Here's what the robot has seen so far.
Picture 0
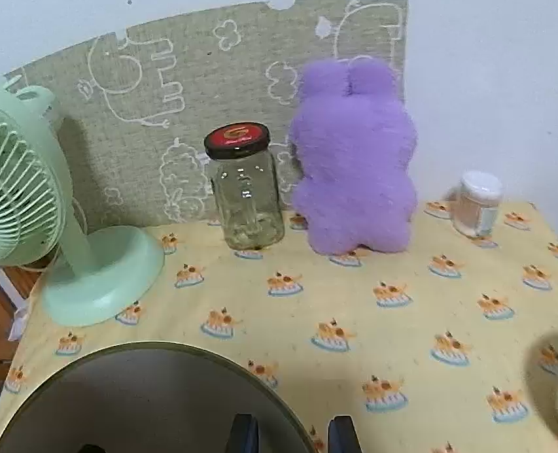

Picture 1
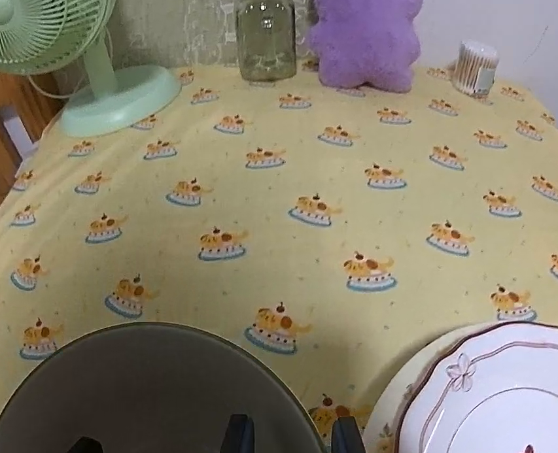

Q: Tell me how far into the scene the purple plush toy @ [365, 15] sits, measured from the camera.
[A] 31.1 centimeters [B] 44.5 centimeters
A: B
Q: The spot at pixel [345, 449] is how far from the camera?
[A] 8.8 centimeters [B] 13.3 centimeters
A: A
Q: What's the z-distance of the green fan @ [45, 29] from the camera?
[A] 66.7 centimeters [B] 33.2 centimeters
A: B
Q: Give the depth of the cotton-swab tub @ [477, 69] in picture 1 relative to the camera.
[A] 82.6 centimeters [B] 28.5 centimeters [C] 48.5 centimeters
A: C
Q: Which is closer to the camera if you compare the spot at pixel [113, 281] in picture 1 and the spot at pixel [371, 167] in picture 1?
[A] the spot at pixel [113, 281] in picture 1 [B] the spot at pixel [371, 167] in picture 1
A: A
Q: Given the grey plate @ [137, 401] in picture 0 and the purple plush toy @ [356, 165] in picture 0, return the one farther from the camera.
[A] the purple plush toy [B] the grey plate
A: A
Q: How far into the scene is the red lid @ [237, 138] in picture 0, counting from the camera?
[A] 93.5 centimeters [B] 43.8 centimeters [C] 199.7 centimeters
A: B
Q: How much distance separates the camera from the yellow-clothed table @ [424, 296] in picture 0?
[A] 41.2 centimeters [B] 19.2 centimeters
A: A
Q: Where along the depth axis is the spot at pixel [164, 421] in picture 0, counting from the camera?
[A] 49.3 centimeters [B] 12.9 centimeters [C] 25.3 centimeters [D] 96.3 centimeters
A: B
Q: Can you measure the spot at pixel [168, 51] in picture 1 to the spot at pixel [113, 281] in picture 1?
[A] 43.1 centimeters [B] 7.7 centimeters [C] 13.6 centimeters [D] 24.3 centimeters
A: A
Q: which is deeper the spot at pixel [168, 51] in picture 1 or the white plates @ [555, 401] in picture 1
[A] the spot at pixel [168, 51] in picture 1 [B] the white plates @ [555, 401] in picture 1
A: A
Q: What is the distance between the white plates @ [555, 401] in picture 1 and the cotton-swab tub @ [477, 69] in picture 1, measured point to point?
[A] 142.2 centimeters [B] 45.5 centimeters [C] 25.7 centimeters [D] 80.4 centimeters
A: B
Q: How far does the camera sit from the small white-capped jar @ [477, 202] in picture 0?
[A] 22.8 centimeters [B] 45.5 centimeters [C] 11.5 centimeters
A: B
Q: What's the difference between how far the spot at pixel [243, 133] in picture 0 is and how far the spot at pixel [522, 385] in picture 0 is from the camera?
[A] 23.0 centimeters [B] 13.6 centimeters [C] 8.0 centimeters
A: B
